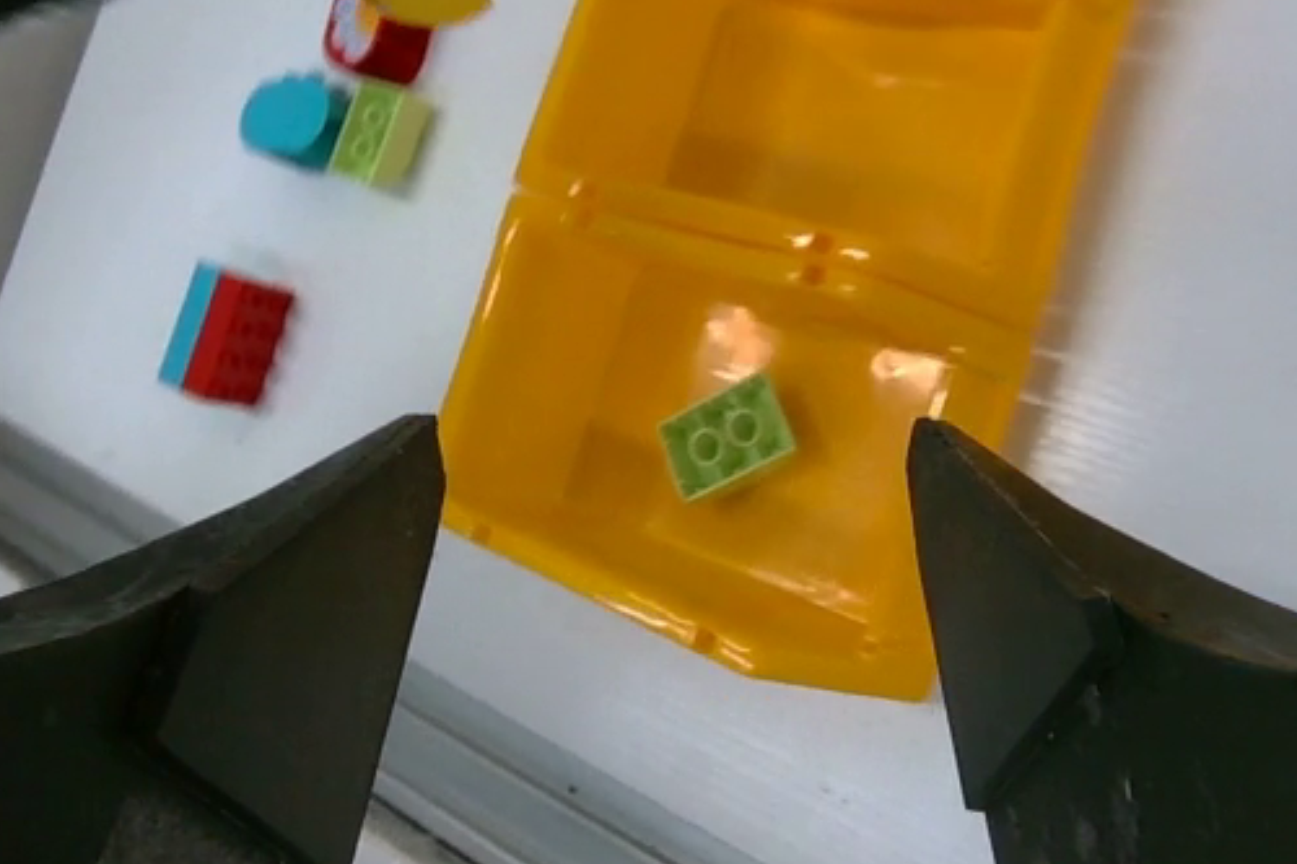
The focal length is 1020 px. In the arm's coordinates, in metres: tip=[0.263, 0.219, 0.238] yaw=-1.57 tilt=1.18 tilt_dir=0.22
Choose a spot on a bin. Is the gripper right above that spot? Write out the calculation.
Bin: pixel (896, 11)
Spot straight below the gripper: (1013, 521)
Gap right in the picture ≈ -0.027 m
Gap up in the picture ≈ 0.188 m
Picture right, in the arm's axes = (cos(yaw), sin(yaw)) = (cos(-1.57), sin(-1.57)) = (0.001, -1.000)
Picture up, in the arm's axes = (-sin(yaw), cos(yaw)) = (1.000, 0.001)
Move = gap right × picture right + gap up × picture up = -0.027 × (0.001, -1.000) + 0.188 × (1.000, 0.001) = (0.188, 0.027) m
Goal = tip + move = (0.263, 0.219) + (0.188, 0.027) = (0.451, 0.246) m
Distance to move = √(0.188² + 0.027²) = 0.190 m
Lined up (within 0.02 m)? 0.190 ≥ 0.02, so no
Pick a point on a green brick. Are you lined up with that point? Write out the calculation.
Green brick: pixel (727, 439)
Spot straight below the gripper: (1013, 521)
Gap right in the picture ≈ -0.094 m
Gap up in the picture ≈ 0.030 m
Picture right, in the arm's axes = (cos(yaw), sin(yaw)) = (cos(-1.57), sin(-1.57)) = (0.001, -1.000)
Picture up, in the arm's axes = (-sin(yaw), cos(yaw)) = (1.000, 0.001)
Move = gap right × picture right + gap up × picture up = -0.094 × (0.001, -1.000) + 0.030 × (1.000, 0.001) = (0.030, 0.094) m
Goal = tip + move = (0.263, 0.219) + (0.030, 0.094) = (0.293, 0.313) m
Distance to move = √(0.030² + 0.094²) = 0.099 m
Lined up (within 0.02 m)? 0.099 ≥ 0.02, so no
